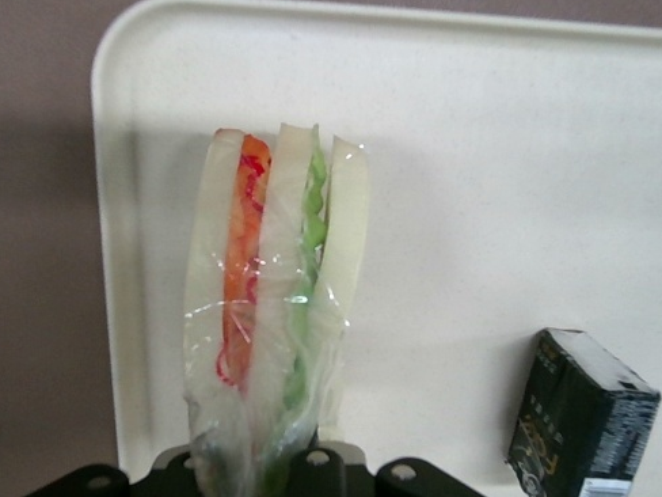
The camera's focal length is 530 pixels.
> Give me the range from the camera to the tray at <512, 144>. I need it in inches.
8.7 in
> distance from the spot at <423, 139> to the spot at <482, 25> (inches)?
2.0 in
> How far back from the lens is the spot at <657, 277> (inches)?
9.6 in
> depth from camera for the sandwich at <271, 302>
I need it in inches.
5.5 in
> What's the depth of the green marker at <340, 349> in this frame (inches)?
I'd need a view that shows the green marker, and this one doesn't.
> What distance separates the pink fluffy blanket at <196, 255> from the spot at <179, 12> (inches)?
The camera can't see the pink fluffy blanket from here.
